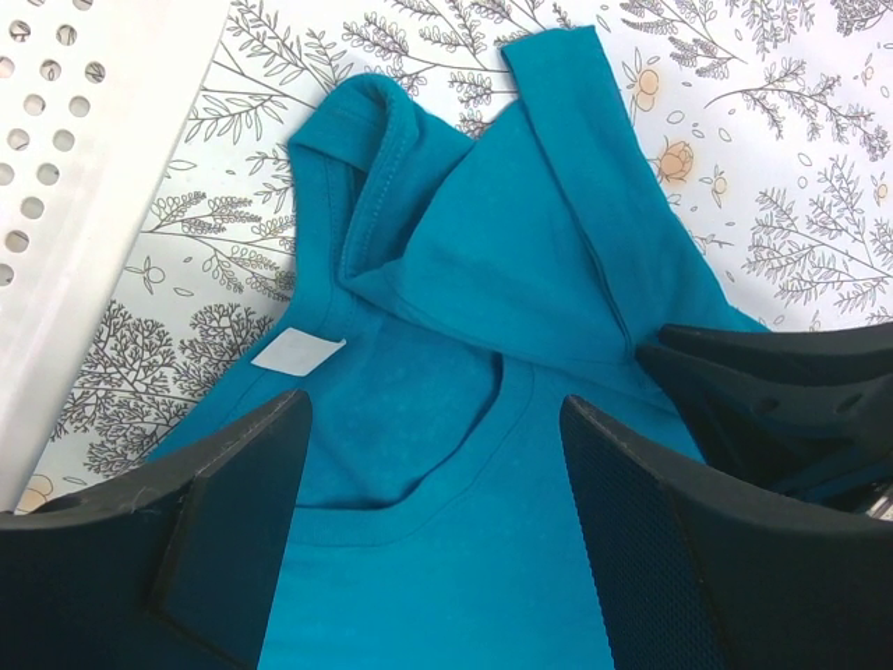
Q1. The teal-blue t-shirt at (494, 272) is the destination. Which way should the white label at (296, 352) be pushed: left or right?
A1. right

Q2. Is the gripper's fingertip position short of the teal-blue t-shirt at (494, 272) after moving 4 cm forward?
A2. Yes.

